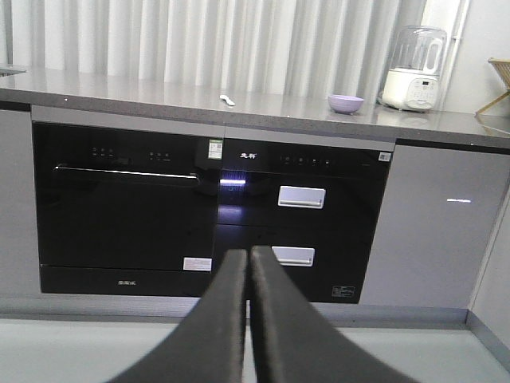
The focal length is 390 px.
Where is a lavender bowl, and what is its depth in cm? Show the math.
Pixel: (345, 103)
Endpoints: (328, 103), (360, 106)
Span in pixels = √((360 − 328)² + (106 − 103)²) = 32 px
True span ≈ 11.3 cm
Distance from the camera = focal length × true span ÷ span in pixels = 390 × 11.3 ÷ 32 = 137.7 cm
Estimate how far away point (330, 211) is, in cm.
140.3
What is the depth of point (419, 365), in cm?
141.7
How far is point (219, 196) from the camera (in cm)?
133.8
